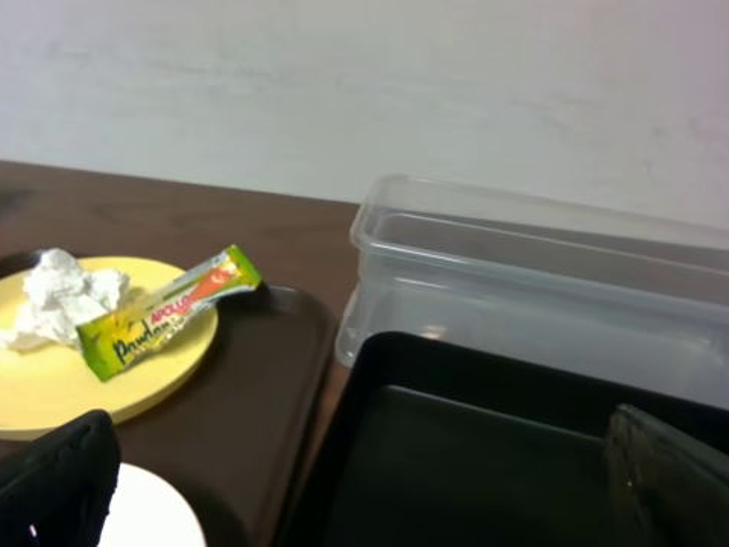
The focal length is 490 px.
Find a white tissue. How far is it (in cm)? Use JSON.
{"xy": [73, 295], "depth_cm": 34.2}
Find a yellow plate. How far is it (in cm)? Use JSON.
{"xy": [9, 394], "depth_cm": 30.5}
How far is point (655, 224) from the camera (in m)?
0.388
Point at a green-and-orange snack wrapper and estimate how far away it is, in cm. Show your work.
Location: (120, 336)
Endpoints: (83, 358), (250, 263)
Size in the image = √((250 − 83)² + (358 − 263)²) = 192 px
Actual size ≈ 13.1 cm
Distance = focal length × actual size ÷ size in the image = 490 × 13.1 ÷ 192 = 33.4 cm
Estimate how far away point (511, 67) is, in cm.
53.4
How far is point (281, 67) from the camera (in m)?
0.556
